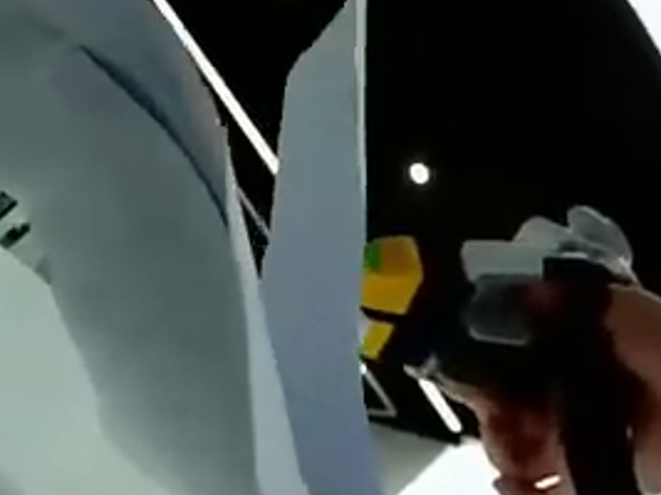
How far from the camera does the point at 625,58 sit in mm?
1915

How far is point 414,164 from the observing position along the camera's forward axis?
133.10 inches

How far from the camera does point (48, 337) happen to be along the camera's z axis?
0.550 m

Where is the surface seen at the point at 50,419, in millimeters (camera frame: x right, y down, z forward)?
(-207, 112, 326)

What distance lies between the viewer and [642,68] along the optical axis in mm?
1872

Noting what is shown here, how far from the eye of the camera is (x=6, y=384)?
0.280 metres

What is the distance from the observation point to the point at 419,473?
4.708m

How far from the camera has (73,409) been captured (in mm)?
419

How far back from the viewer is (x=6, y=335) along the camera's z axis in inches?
14.38

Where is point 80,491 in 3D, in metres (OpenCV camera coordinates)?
(-0.157, 0.137, 0.266)

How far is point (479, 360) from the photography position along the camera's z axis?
0.208m
